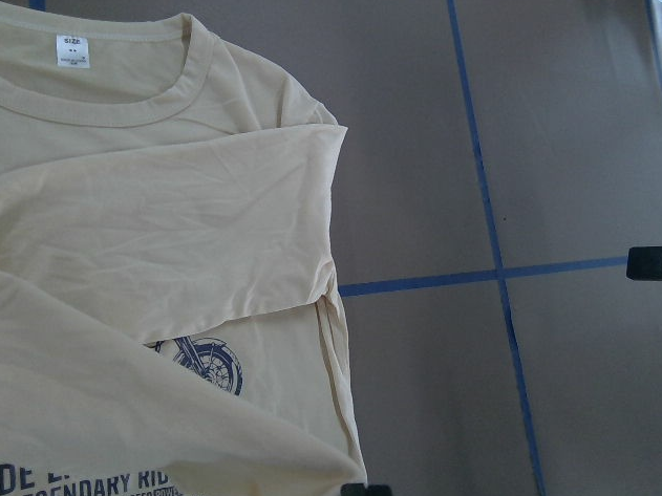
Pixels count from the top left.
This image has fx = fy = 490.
Prompt: Depth to the spot at pixel [372, 233], please. Give it in cm. No need to be exact.
Response: about 44 centimetres

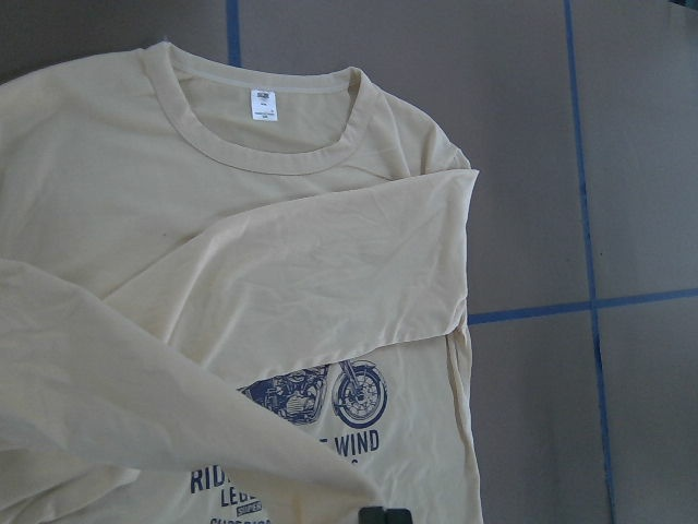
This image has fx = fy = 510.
Prompt: Depth to the spot at pixel [551, 134], please. Give it in cm. No need to be exact.
Response: about 56 centimetres

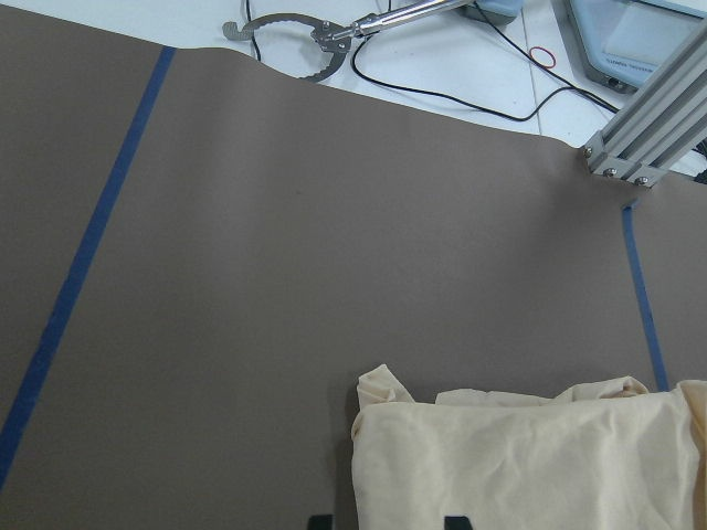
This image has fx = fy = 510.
Prompt: Depth to the spot at pixel [504, 175], please. Give it in cm. No need to be exact.
Response: about 43 centimetres

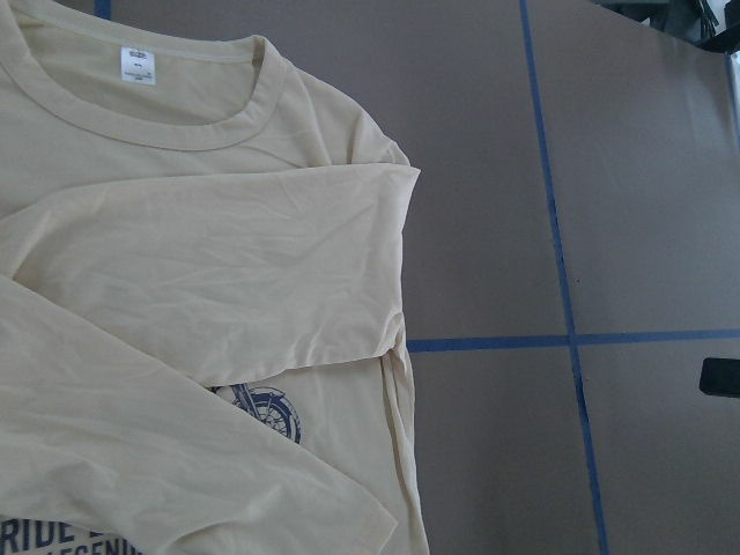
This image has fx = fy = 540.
Prompt: Depth to the spot at pixel [585, 58], please. Give it in cm. No need to be exact.
Response: about 61 centimetres

